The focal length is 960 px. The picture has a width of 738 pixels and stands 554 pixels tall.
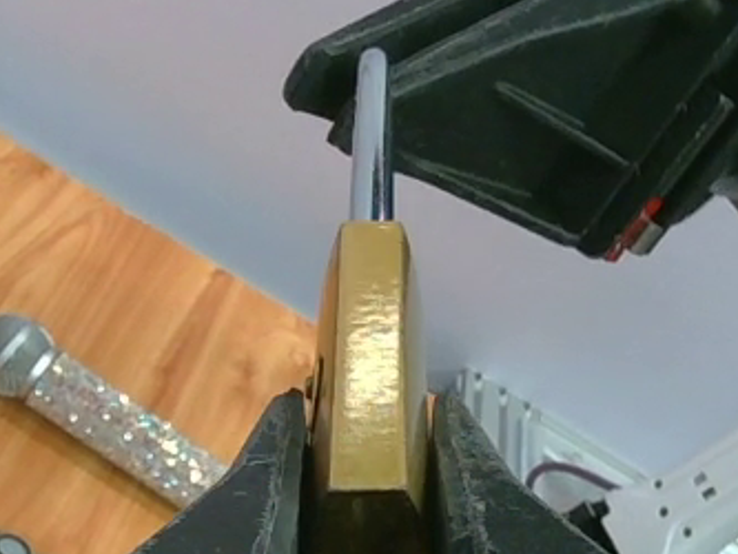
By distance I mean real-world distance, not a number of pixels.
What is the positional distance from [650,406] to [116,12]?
0.61 metres

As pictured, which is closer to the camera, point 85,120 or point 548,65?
point 548,65

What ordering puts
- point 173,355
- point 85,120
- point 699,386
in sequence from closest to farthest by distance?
point 173,355 → point 85,120 → point 699,386

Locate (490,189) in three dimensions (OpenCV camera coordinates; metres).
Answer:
(0.029, -0.021, 0.226)

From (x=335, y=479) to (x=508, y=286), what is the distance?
0.80 metres

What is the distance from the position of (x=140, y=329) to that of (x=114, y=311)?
0.02m

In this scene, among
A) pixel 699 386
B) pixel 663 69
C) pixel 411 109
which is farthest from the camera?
pixel 699 386

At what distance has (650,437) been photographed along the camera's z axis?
953 mm

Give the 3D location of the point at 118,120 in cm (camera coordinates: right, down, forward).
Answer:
(-21.9, -13.7, 84.7)

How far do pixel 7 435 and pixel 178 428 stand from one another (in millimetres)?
121

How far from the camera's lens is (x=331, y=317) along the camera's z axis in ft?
0.41

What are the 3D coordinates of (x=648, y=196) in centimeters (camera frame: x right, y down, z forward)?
(6.8, -2.0, 23.4)

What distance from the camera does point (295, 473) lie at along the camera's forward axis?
0.11m

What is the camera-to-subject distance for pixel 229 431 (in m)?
0.69

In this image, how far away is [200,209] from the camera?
0.88 meters

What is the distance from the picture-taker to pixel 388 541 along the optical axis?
0.10 meters

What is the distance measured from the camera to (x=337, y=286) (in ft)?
0.41

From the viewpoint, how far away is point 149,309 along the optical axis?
0.74 meters

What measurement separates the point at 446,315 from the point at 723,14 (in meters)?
0.71

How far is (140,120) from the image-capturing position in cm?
84.4

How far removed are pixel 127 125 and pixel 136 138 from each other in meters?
0.01

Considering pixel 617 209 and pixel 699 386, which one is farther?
pixel 699 386

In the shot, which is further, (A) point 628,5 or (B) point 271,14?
(B) point 271,14
